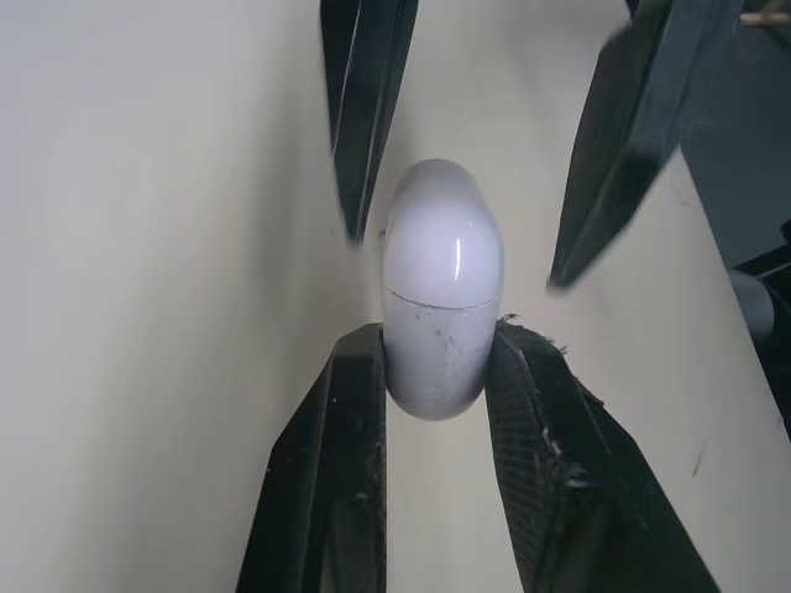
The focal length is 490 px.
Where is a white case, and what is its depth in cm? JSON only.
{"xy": [440, 278], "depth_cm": 7.4}
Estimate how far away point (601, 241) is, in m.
0.091
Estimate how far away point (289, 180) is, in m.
0.227
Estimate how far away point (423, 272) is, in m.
0.075
